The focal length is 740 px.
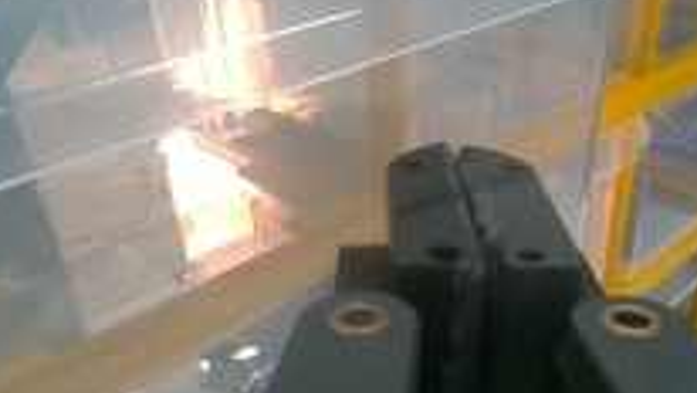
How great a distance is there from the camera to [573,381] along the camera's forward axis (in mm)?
78

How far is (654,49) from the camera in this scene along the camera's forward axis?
0.260m

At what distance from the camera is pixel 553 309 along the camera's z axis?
0.287 ft

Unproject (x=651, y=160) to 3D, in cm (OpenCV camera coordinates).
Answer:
(12.0, -1.4, 28.5)

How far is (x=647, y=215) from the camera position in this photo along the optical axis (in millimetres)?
304

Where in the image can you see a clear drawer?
[106, 137]

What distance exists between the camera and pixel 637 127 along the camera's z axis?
26.0 cm

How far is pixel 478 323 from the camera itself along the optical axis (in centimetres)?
9.2

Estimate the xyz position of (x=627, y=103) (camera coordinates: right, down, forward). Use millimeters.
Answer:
(98, -32, 255)

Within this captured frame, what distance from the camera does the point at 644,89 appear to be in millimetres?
260

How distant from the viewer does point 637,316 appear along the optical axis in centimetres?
8.0
